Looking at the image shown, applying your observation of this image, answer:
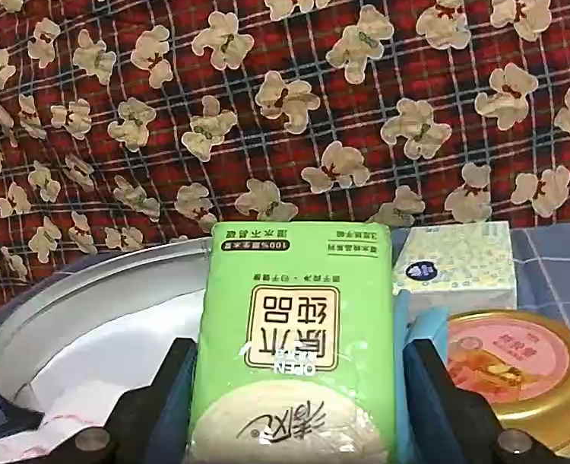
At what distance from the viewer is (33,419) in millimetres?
199

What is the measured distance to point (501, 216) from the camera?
0.51 metres

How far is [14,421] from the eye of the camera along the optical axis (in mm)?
215

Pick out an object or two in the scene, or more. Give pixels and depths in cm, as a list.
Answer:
- red teddy-print blanket (371,9): 44.8 cm
- tin (82,306): 41.2 cm
- pink cloth (59,420): 14.8 cm

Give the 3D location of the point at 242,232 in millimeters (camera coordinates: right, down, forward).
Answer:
(-12, 0, 128)

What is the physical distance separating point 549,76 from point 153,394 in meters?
0.51

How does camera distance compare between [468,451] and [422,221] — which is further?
[422,221]

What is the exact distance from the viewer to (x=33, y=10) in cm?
55.3

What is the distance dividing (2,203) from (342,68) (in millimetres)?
638

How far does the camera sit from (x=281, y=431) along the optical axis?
0.317 ft

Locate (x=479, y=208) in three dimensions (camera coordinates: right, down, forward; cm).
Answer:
(22.9, -2.7, 51.6)

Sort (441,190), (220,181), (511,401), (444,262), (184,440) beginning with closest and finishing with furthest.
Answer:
1. (184,440)
2. (511,401)
3. (444,262)
4. (441,190)
5. (220,181)

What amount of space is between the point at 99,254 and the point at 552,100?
0.68 metres

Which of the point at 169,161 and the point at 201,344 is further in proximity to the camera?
the point at 169,161

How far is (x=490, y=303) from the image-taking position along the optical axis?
0.928ft

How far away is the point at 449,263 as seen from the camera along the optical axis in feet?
1.05

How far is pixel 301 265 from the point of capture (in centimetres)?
11.9

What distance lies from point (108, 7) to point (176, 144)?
0.21 m
